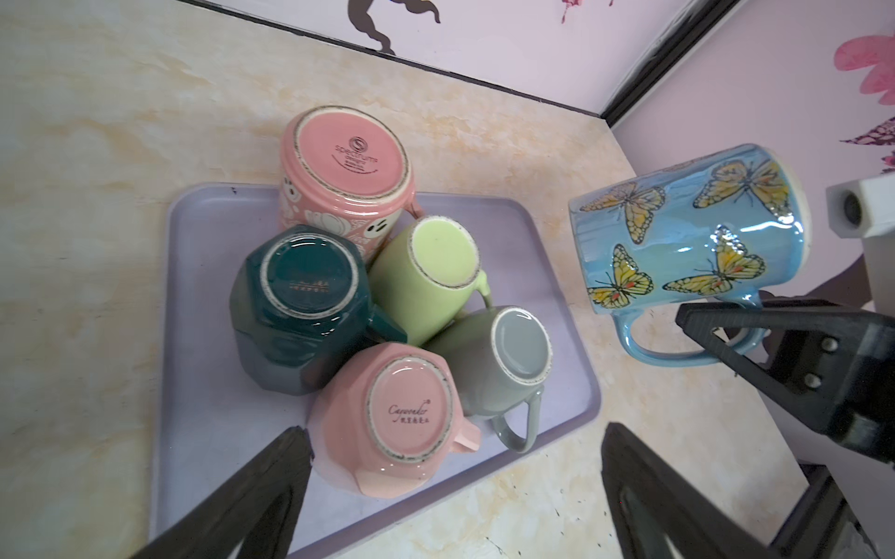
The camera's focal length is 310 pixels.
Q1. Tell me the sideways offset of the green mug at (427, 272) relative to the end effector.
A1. left 0.6 in

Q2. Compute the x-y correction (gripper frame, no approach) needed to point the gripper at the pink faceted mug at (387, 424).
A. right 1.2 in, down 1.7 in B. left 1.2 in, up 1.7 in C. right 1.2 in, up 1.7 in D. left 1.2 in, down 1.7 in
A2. D

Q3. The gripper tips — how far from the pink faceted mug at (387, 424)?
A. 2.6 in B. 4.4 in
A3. A

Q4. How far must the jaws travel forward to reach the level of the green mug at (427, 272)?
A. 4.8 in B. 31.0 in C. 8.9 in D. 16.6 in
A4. A

